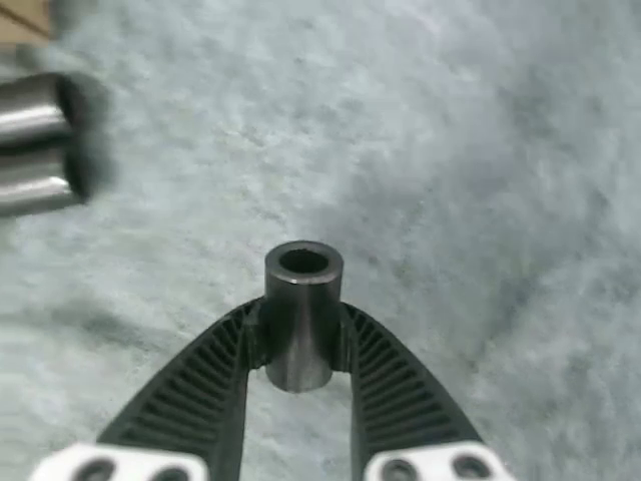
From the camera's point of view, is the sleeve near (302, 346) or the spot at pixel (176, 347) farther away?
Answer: spot at pixel (176, 347)
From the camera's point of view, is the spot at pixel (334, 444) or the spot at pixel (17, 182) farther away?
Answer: spot at pixel (334, 444)
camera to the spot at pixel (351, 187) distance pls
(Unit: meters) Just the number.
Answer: 0.143
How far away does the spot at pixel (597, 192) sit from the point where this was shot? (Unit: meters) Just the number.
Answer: 0.145
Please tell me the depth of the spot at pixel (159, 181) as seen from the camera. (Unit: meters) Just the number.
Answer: 0.142
